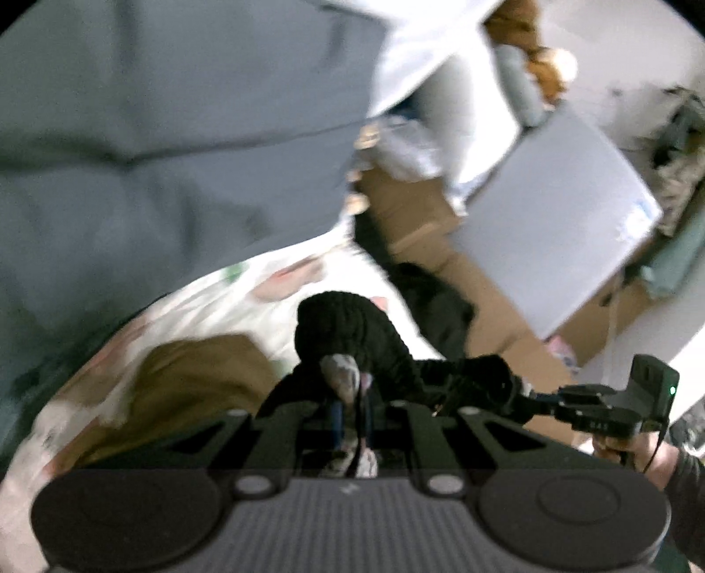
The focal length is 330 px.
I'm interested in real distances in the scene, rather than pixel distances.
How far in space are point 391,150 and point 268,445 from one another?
0.779 m

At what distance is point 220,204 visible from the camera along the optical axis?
0.357 meters

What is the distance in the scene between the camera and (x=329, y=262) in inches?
25.21

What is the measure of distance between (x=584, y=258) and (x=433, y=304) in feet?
1.553

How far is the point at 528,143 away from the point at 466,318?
52.5 centimetres

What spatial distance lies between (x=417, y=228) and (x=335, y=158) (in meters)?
0.384

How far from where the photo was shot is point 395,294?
768 millimetres

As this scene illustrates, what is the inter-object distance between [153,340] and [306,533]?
1.307 ft

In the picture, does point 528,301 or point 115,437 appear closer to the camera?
point 115,437

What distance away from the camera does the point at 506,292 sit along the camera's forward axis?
2.812 ft

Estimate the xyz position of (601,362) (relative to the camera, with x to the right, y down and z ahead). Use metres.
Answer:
(0.913, 0.193, 0.918)

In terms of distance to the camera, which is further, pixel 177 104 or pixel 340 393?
pixel 177 104

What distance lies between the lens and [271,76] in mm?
299

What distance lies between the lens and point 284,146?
40.0cm

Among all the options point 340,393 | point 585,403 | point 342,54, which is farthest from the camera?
point 342,54

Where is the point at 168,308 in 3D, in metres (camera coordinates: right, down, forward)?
(-0.251, -0.002, 0.402)

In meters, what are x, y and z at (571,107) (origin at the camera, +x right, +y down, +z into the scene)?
(0.608, -0.559, 0.614)

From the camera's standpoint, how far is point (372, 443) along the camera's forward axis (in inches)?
3.75

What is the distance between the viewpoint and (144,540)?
0.036 m

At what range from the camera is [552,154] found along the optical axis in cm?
68.9

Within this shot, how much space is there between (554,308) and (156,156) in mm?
973

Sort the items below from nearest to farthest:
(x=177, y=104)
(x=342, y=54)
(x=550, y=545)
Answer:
(x=550, y=545), (x=177, y=104), (x=342, y=54)

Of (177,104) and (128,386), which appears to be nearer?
(177,104)
